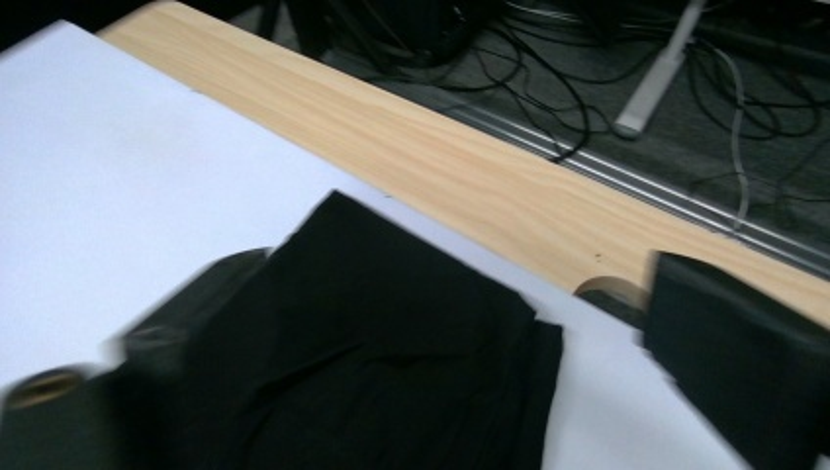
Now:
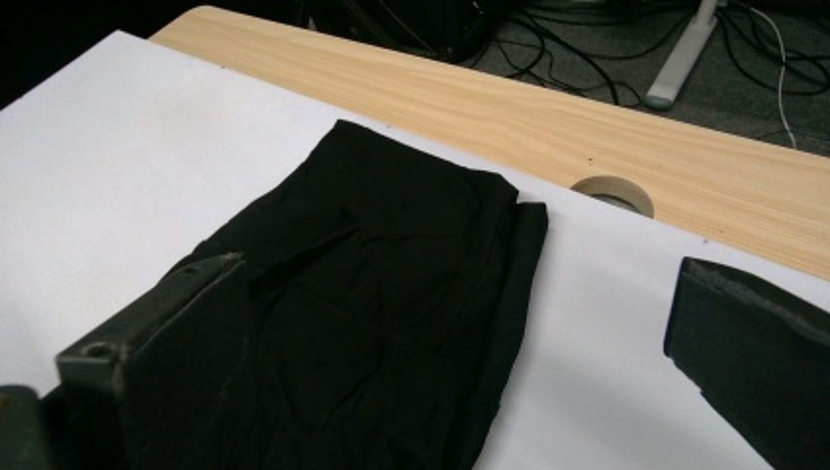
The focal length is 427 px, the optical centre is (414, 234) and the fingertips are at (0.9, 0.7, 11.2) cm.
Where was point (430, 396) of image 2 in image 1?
out of view
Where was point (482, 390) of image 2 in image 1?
out of view
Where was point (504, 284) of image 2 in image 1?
[520, 427]
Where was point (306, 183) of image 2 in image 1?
[297, 275]
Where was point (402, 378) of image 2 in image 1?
out of view
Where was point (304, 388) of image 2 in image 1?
out of view
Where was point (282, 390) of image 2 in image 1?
out of view
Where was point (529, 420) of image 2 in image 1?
out of view
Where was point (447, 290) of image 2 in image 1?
[460, 430]
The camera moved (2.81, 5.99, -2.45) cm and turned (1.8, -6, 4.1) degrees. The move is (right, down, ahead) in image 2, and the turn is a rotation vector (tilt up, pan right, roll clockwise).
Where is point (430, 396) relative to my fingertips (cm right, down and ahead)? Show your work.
Same point in image 1: out of view, so can't triangulate
Estimated depth ≈ 17.4 cm
Right of the camera = (x - centre x) · depth / focal length = (430 - 414) · 17.4 / 427 = 0.7 cm
Down from the camera = (y - centre y) · depth / focal length = (396 - 234) · 17.4 / 427 = 6.6 cm
Offset = (right, down, depth) - fingertips = (0.7, 6.6, 17.4) - (0.9, 0.7, 11.2) = (-0.2, 5.9, 6.2) cm
Between the fingers? no
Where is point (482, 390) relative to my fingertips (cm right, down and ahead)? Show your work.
Same point in image 1: out of view, so can't triangulate
Estimated depth ≈ 17.6 cm
Right of the camera = (x - centre x) · depth / focal length = (482 - 414) · 17.6 / 427 = 2.8 cm
Down from the camera = (y - centre y) · depth / focal length = (390 - 234) · 17.6 / 427 = 6.4 cm
Offset = (right, down, depth) - fingertips = (2.8, 6.4, 17.6) - (0.9, 0.7, 11.2) = (1.9, 5.7, 6.4) cm
Between the fingers? no
